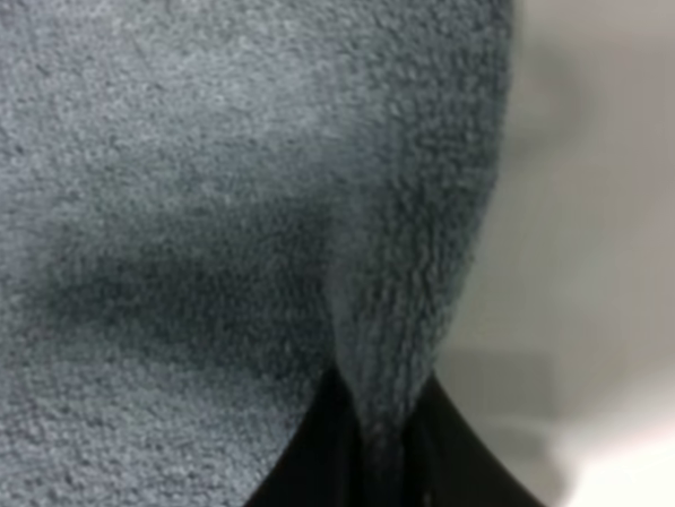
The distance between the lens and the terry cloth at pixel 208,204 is 0.110m.
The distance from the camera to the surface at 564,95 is 0.107m.
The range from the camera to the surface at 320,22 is 0.103m.
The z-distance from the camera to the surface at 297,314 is 0.112m.
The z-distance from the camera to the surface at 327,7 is 0.103m.
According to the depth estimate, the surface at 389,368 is 0.107m from the camera.
